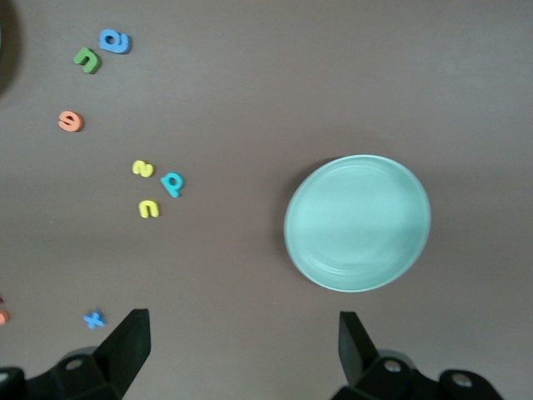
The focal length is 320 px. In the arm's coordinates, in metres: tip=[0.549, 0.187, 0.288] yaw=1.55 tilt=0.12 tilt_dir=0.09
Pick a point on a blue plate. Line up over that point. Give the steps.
Blue plate: pixel (358, 217)
Spot straight below the gripper: (255, 194)
Error right in the picture ~ 0.145 m
Error up in the picture ~ -0.033 m
Picture right, in the arm's axes = (cos(yaw), sin(yaw)) = (cos(1.55), sin(1.55)) = (0.021, 1.000)
Picture up, in the arm's axes = (-sin(yaw), cos(yaw)) = (-1.000, 0.021)
Move = error right * picture right + error up * picture up = 0.145 * (0.021, 1.000) + (-0.033) * (-1.000, 0.021) = (0.036, 0.144) m
Target = tip + move = (0.549, 0.187) + (0.036, 0.144) = (0.585, 0.331) m
Length of the move = sqrt(0.036**2 + 0.144**2) = 0.148 m
Lined up to begin with (within 0.02 m)? 0.148 >= 0.02, so no
